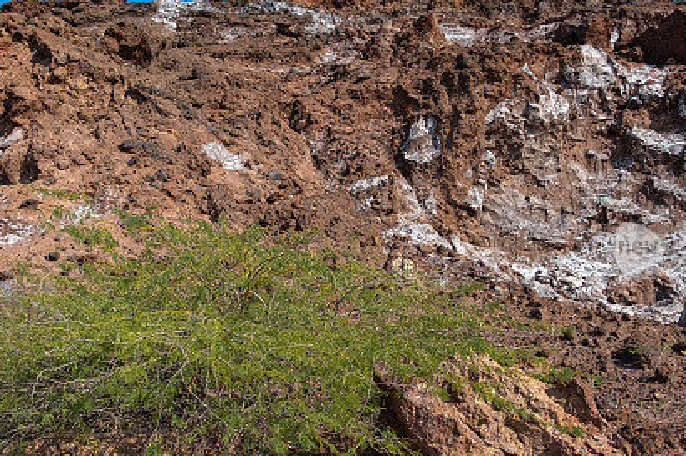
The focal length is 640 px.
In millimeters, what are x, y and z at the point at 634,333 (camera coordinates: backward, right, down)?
(-8832, 3938, 1436)

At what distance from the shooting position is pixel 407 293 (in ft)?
20.7

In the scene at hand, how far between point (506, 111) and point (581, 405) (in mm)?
9107

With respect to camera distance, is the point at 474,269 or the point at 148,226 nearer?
the point at 148,226

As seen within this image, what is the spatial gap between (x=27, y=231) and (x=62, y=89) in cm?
355

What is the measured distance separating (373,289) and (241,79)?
9.17 meters

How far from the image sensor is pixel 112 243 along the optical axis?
6438 mm

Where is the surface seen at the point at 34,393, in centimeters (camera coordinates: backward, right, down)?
(-383, -190, 102)

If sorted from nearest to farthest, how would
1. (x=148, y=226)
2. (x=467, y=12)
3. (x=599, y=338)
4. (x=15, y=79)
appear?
(x=148, y=226)
(x=599, y=338)
(x=15, y=79)
(x=467, y=12)

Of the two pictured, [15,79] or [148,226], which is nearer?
[148,226]

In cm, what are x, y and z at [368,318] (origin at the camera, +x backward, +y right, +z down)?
(-523, 20, 74)

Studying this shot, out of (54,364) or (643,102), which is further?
(643,102)

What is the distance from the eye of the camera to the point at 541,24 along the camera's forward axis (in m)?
16.2

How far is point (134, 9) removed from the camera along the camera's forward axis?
1741 centimetres

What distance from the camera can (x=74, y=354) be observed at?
13.3 feet

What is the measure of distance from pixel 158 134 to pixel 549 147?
24.1ft

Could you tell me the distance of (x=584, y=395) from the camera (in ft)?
13.9

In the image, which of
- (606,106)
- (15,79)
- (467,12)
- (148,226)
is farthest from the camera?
(467,12)

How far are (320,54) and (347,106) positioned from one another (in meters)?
2.72

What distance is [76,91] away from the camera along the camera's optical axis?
10.9 m

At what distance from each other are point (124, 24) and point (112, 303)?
10011mm

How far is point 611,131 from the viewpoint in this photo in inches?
511

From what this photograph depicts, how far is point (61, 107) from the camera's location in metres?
10.5
